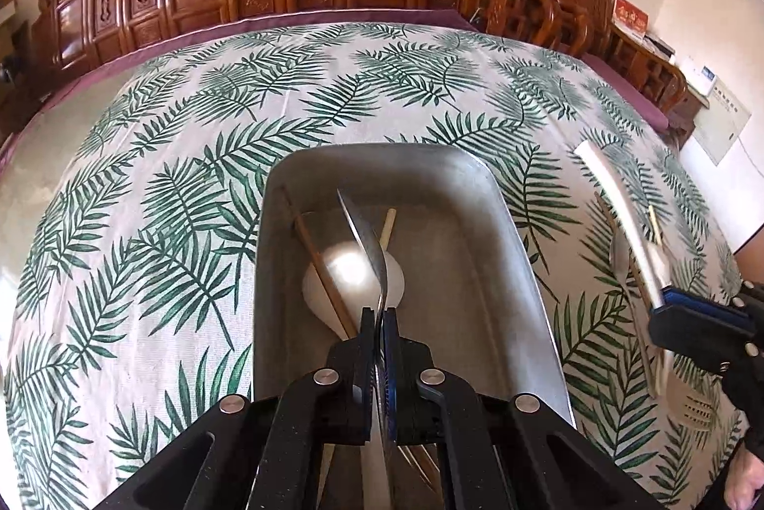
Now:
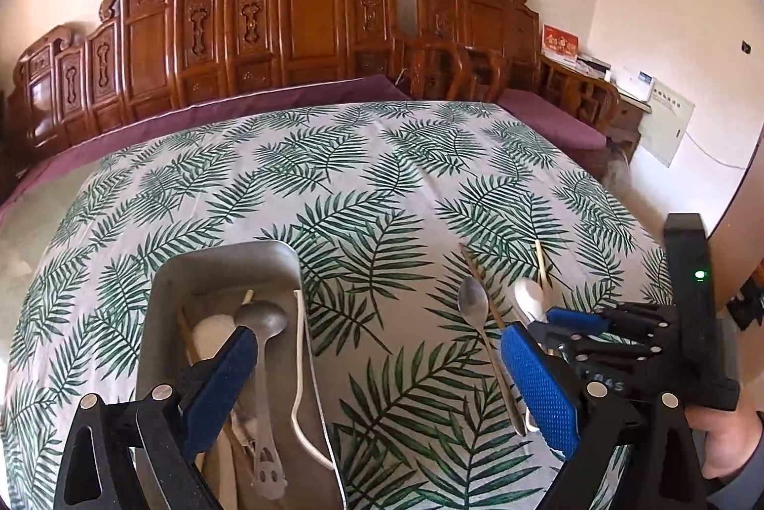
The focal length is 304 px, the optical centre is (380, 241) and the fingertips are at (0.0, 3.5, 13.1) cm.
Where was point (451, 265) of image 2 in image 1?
[593, 214]
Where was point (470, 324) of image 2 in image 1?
[617, 279]
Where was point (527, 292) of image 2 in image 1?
[658, 257]
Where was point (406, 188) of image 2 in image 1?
[534, 123]
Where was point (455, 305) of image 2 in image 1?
[604, 257]
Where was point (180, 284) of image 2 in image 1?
[298, 192]
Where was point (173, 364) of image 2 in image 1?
[287, 313]
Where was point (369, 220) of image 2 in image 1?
[509, 148]
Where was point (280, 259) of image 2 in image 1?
[450, 170]
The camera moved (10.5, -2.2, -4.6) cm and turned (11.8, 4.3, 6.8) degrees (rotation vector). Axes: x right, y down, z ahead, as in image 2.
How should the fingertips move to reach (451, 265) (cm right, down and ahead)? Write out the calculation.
Same point in image 1: (593, 214)
Lens distortion: too large to triangulate
Depth by eye ≈ 28.8 cm
Right of the camera ≈ 6.9 cm
Down from the camera ≈ 2.3 cm
Offset = (right, down, depth) - fingertips = (6.9, 2.3, 28.8) - (0.0, 3.5, 13.1) = (6.9, -1.2, 15.7) cm
Between the fingers? no
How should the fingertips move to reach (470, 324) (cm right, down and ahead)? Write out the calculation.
Same point in image 1: (617, 279)
Lens distortion: too large to triangulate
Depth by eye ≈ 24.0 cm
Right of the camera ≈ 7.5 cm
Down from the camera ≈ 7.0 cm
Offset = (right, down, depth) - fingertips = (7.5, 7.0, 24.0) - (0.0, 3.5, 13.1) = (7.5, 3.5, 10.9) cm
Between the fingers? no
